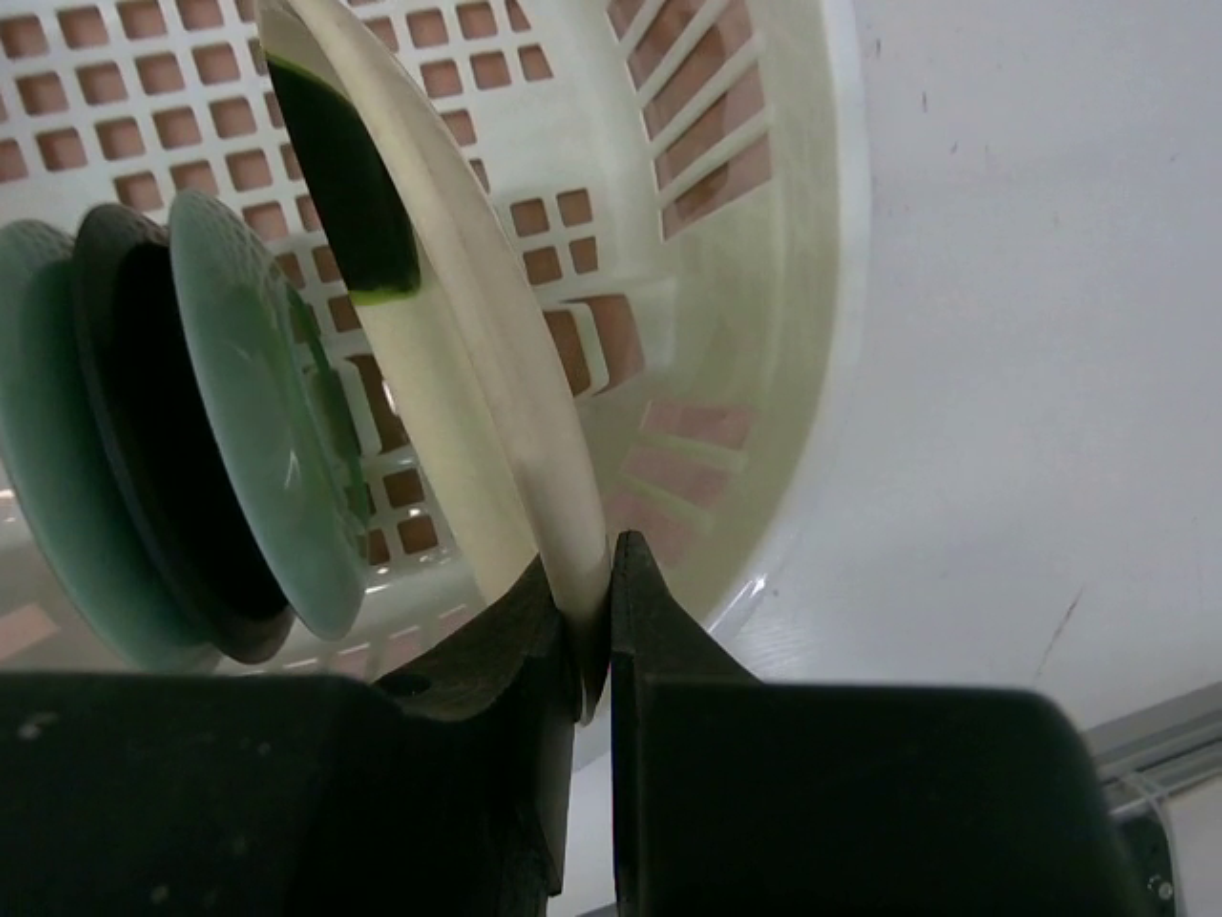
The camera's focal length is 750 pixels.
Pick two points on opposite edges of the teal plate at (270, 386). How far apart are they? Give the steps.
Real size ≈ 13.5 cm
Edges: (201, 194), (351, 623)
Size in pixels = √((351 − 201)² + (623 − 194)²) = 454 px
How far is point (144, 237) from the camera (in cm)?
21.1
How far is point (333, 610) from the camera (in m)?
0.228
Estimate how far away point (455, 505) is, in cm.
18.8
